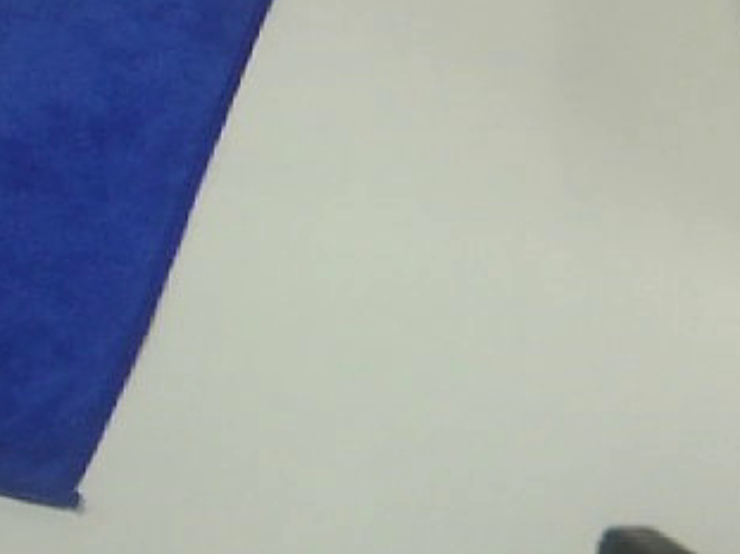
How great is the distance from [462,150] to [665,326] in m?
0.104

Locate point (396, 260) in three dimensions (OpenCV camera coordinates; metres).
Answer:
(0.009, -0.006, 0.439)

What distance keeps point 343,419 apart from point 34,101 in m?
0.189

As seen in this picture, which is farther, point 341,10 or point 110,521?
point 341,10

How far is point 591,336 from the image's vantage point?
0.427 m

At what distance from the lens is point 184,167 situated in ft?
1.498

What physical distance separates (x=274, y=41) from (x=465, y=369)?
0.579 ft

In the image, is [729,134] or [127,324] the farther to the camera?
[729,134]

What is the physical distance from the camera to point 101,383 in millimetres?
393

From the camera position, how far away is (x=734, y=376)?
0.422 m

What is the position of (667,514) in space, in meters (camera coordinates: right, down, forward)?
(0.092, 0.075, 0.387)

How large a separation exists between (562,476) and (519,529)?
0.025 meters

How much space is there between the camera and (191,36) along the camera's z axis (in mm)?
502

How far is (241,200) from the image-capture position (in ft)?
1.478

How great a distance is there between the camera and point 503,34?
520 mm

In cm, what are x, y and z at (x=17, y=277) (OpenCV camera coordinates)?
(-12.6, 0.0, 41.7)

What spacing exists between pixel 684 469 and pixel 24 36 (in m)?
0.309

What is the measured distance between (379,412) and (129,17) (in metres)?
0.217

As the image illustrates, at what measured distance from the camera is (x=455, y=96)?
0.494 m

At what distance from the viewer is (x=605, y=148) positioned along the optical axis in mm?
484
